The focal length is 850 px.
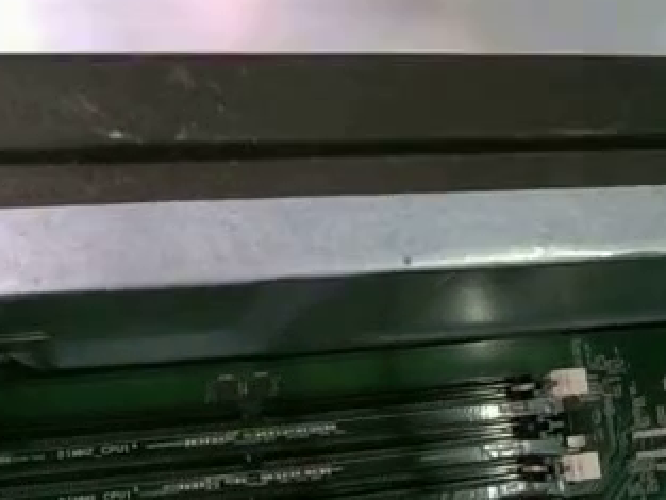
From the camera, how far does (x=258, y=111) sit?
0.066 meters

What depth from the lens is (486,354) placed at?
214mm

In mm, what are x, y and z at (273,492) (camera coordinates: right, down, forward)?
(-14, 58, 204)

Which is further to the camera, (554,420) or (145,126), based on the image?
(554,420)

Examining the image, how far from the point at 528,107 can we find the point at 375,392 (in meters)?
0.151

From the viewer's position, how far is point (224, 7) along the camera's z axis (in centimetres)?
25.8

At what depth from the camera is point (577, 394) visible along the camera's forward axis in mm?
207

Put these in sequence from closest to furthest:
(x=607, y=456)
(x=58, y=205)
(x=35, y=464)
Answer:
(x=58, y=205) < (x=35, y=464) < (x=607, y=456)

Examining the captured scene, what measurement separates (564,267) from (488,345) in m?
0.143

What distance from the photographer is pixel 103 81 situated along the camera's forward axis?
0.212 feet

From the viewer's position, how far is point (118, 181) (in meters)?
0.065

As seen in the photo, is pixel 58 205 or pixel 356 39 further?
pixel 356 39

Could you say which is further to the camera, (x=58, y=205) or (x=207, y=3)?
(x=207, y=3)

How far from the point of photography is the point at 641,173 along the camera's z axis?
73 millimetres

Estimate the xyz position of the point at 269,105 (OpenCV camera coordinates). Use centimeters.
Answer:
(-0.5, -1.1, 6.7)

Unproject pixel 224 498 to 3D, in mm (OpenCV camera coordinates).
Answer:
(-26, 59, 202)

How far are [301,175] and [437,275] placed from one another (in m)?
0.015

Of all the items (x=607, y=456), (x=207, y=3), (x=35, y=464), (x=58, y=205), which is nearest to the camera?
(x=58, y=205)

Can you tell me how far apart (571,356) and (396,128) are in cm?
16.4

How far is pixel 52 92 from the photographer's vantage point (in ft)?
0.210

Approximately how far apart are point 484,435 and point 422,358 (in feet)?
0.085

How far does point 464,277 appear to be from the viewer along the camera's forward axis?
0.074 meters
